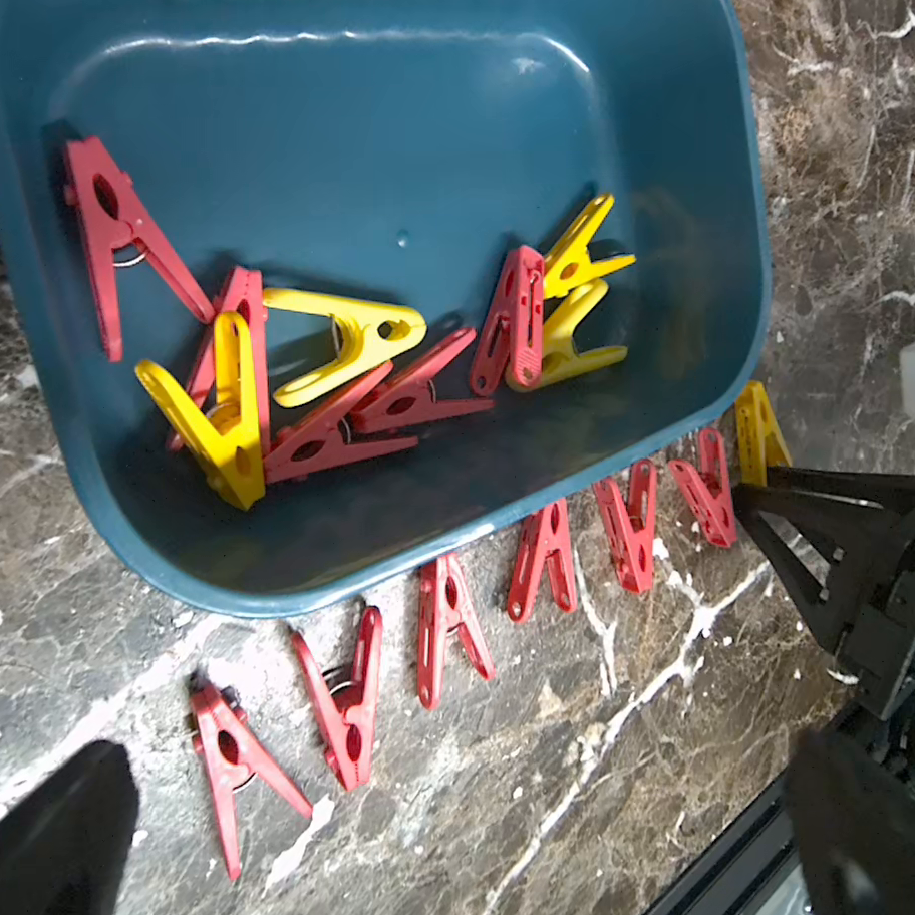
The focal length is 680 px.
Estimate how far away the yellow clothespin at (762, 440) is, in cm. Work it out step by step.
Real size ≈ 5.2 cm
Opposite edges: (760, 381), (764, 487)
Size in pixels = √((764 - 760)² + (487 - 381)²) = 106 px
Distance = focal length · real size / size in pixels = 680 · 5.2 / 106 = 33.4 cm
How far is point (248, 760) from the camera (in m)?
0.212
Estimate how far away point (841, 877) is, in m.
0.084
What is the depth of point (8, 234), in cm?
12.9
